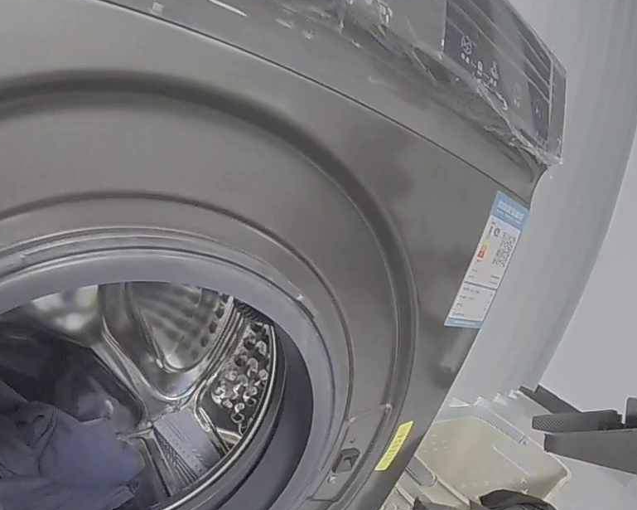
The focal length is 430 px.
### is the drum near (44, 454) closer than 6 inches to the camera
no

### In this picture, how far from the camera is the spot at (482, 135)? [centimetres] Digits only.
28.7

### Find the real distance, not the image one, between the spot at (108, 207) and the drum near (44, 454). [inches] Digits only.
14.7

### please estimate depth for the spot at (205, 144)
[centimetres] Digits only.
18.6

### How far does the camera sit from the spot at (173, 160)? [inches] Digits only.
7.1

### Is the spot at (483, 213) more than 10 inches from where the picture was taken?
yes

